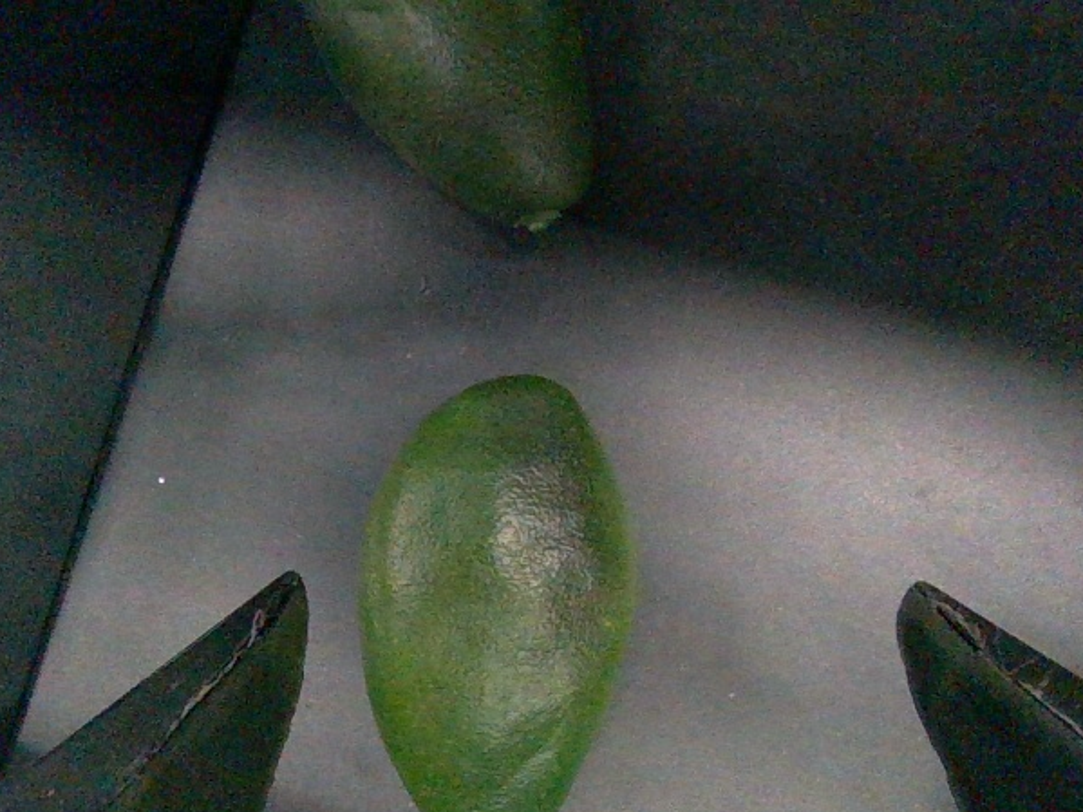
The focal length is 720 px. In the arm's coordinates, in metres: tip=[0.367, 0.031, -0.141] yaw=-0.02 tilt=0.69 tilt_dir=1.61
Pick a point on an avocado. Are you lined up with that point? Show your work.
Avocado: at (498, 617)
Spot straight below the gripper: (592, 594)
Error right in the image ≈ -0.017 m
Error up in the image ≈ -0.004 m
Image right, in the arm's axes = (cos(yaw), sin(yaw)) = (cos(-0.02), sin(-0.02)) = (1.000, -0.020)
Image up, in the arm's axes = (-sin(yaw), cos(yaw)) = (0.020, 1.000)
Move = error right · image right + error up · image up = -0.017 · (1.000, -0.020) + (-0.004) · (0.020, 1.000) = (-0.017, -0.004) m
New position = tip + move = (0.367, 0.031) + (-0.017, -0.004) = (0.350, 0.027) m
Length of the move = √((-0.017)² + (-0.004)²) = 0.017 m
Lined up (within 0.02 m)? 0.017 < 0.02, so yes
